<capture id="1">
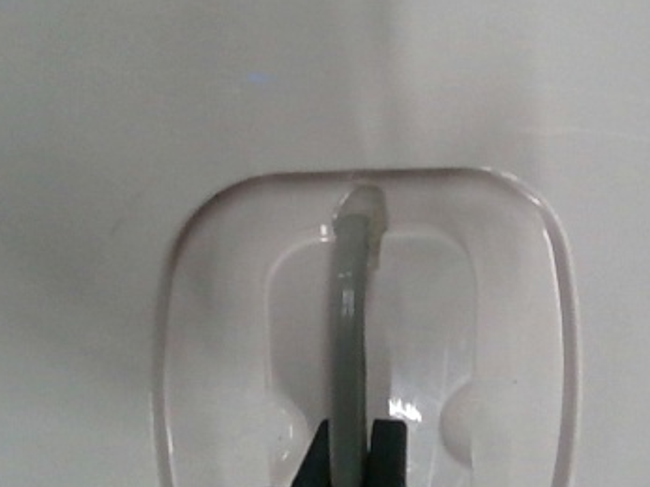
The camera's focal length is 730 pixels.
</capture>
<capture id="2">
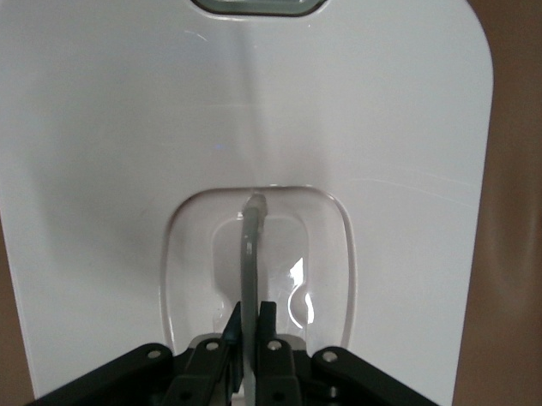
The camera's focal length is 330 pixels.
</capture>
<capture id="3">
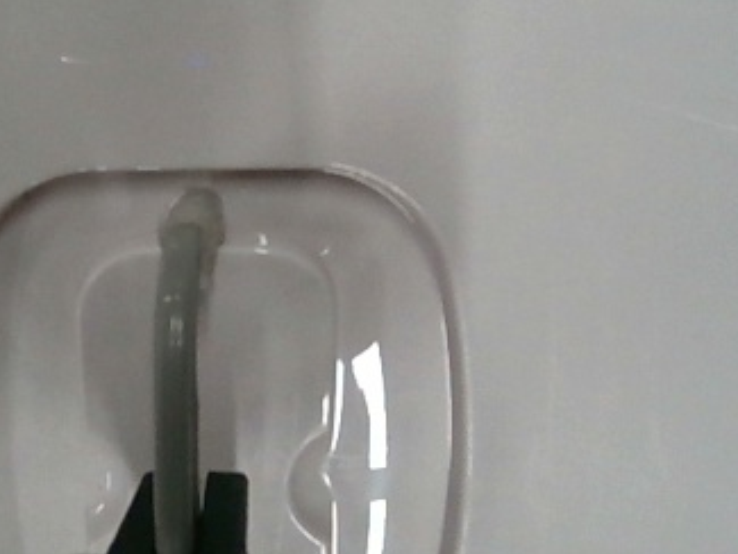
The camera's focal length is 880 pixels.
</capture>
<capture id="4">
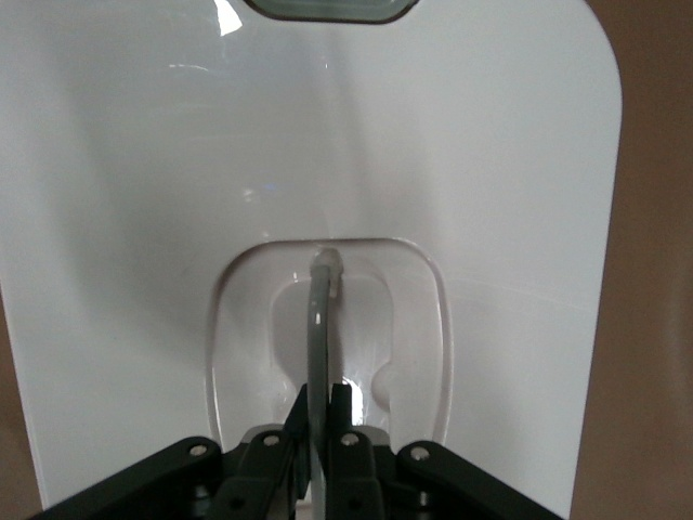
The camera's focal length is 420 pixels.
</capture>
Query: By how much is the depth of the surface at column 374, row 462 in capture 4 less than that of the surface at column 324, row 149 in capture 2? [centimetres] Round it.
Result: 4 cm.
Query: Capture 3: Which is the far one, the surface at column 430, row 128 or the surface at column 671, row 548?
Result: The surface at column 671, row 548.
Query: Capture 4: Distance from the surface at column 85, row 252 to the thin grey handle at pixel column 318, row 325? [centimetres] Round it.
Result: 9 cm.
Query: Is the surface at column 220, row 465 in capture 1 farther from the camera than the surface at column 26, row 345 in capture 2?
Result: Yes.
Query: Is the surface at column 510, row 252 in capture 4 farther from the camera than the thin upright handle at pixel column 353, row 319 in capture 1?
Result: Yes.
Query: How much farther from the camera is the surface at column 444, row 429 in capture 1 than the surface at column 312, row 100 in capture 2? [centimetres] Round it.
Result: 4 cm.
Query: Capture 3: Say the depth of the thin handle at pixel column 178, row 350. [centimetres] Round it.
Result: 15 cm.
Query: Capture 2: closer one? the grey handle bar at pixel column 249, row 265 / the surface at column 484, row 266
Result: The grey handle bar at pixel column 249, row 265.
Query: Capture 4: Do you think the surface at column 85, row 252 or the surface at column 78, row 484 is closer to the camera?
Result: The surface at column 85, row 252.
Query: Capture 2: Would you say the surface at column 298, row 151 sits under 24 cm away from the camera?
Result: Yes.
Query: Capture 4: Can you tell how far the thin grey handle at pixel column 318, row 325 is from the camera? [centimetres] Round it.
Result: 13 cm.
